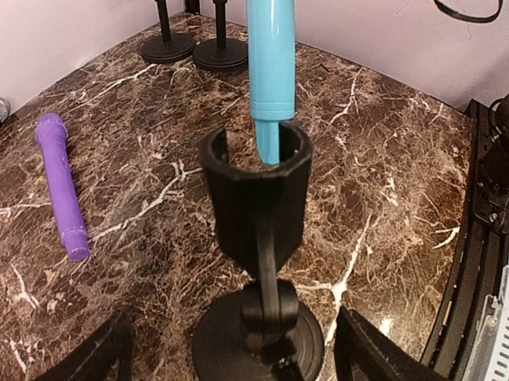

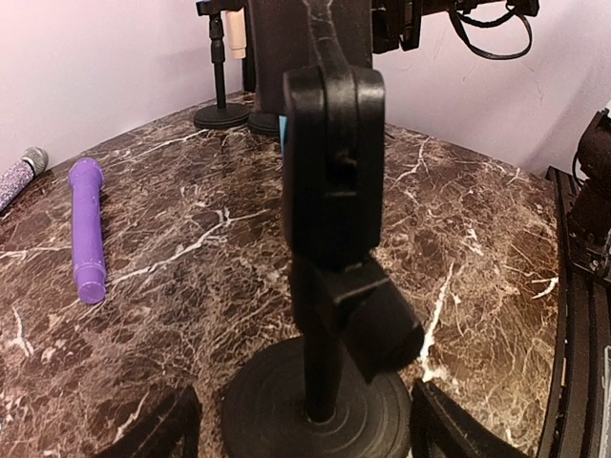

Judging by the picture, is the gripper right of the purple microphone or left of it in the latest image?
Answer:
Right.
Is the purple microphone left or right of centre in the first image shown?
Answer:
Left.
